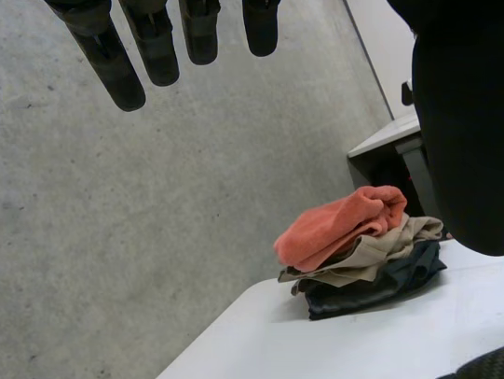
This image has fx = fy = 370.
[request] real length of the orange cloth at x=328, y=228?
[reply] 24.0 cm
